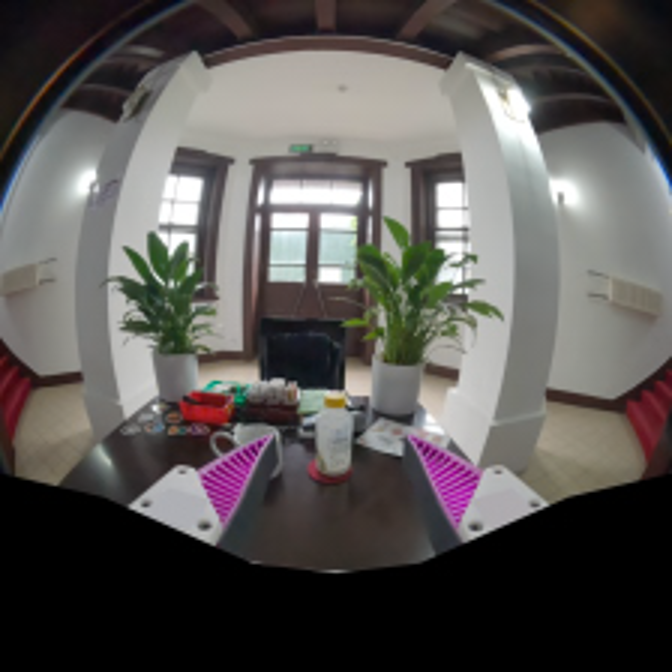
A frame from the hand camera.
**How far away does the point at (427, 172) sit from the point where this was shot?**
383.8 centimetres.

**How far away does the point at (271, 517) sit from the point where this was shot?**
32.3 centimetres.

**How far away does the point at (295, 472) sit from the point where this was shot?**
45.2 centimetres.

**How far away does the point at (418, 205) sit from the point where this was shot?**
390.3 centimetres.

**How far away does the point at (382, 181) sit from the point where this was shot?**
392.5 centimetres.

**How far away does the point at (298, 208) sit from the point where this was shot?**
430.4 centimetres.

